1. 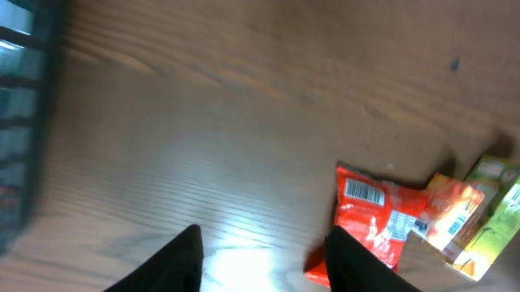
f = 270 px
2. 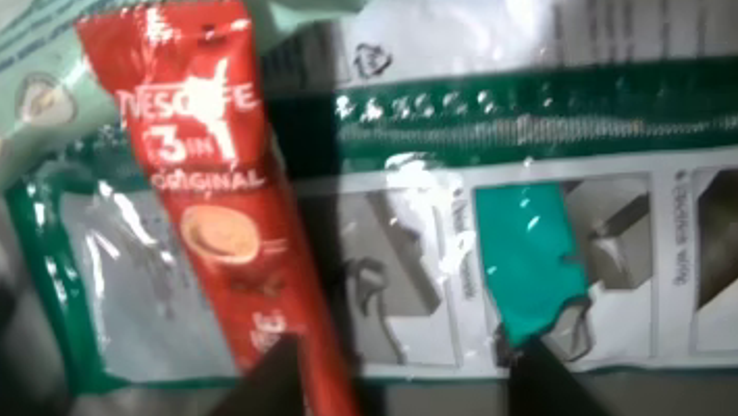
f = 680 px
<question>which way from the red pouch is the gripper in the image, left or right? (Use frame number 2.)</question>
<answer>right</answer>
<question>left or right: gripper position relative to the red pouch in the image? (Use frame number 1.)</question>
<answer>left</answer>
